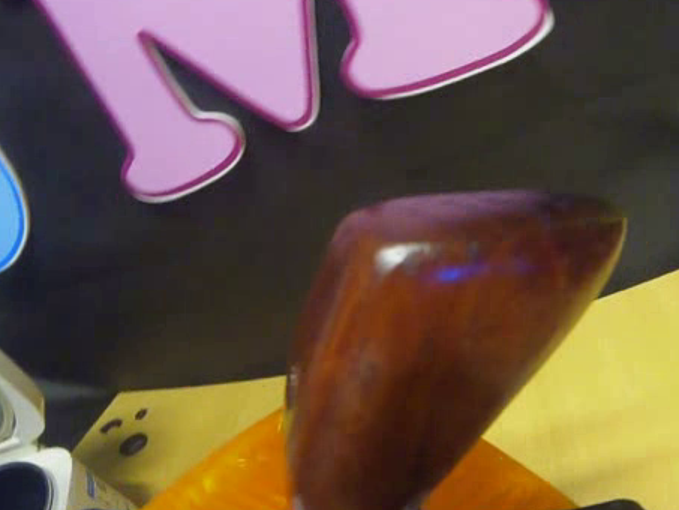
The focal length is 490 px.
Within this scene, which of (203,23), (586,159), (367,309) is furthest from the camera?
(586,159)

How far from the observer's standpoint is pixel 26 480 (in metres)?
0.34

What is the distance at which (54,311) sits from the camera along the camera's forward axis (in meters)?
0.51

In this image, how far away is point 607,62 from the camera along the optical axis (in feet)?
0.97

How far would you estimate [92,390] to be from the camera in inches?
27.22

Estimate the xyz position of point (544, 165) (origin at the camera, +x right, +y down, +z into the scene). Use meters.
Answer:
(0.172, -0.080, 0.368)

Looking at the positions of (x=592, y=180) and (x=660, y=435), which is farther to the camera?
(x=592, y=180)

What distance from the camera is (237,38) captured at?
0.29 meters

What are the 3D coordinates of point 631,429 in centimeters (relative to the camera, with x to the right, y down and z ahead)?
(24.2, 17.6, 32.6)

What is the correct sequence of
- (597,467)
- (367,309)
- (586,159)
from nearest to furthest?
1. (367,309)
2. (597,467)
3. (586,159)

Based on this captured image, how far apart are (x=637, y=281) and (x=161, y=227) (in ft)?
1.64

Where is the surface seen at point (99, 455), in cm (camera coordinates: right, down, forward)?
(-36.3, 36.3, 61.8)

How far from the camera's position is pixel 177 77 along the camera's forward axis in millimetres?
307

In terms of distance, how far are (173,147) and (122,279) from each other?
19.7cm

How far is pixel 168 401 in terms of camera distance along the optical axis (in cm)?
69.4

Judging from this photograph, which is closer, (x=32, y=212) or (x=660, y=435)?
(x=660, y=435)

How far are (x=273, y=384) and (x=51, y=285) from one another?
12.61 inches

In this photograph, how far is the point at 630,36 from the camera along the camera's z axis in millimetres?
280

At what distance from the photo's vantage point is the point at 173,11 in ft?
0.89

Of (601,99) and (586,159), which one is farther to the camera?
(586,159)

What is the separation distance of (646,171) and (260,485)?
42.6 centimetres

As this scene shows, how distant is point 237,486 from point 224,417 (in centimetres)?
56.3

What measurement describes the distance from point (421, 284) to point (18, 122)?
1.379 ft
